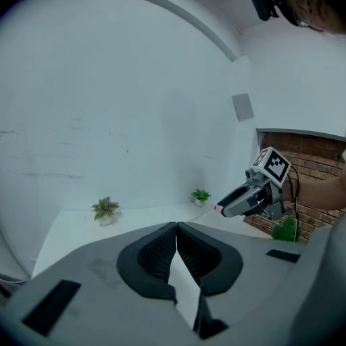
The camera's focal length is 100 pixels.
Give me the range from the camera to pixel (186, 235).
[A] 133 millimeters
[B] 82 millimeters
[B] 82 millimeters
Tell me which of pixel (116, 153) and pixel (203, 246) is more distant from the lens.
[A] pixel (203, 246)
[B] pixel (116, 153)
[B] pixel (116, 153)
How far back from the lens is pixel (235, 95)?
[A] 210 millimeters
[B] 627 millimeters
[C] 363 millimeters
[B] 627 millimeters
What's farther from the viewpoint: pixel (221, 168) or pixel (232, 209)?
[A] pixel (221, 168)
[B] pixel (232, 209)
[A] pixel (221, 168)
